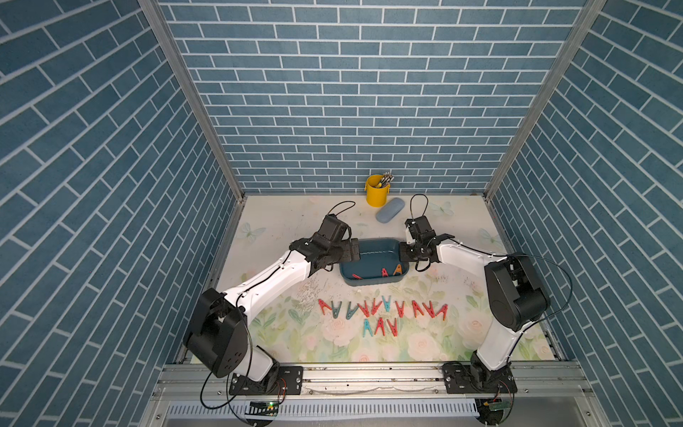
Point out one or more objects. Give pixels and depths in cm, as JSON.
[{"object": "pens in bucket", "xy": [387, 178], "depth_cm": 105.9}, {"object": "yellow metal bucket", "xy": [376, 194], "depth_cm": 114.2}]
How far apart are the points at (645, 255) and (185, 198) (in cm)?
126.9
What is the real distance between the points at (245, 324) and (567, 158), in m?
0.998
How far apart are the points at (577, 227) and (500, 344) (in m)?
0.474
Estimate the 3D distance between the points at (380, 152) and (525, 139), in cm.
56.1
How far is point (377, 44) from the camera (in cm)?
78.9
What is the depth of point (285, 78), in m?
0.868
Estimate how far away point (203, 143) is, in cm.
99.5
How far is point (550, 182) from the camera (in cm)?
88.7
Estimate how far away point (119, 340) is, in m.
0.625
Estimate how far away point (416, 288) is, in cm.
94.0
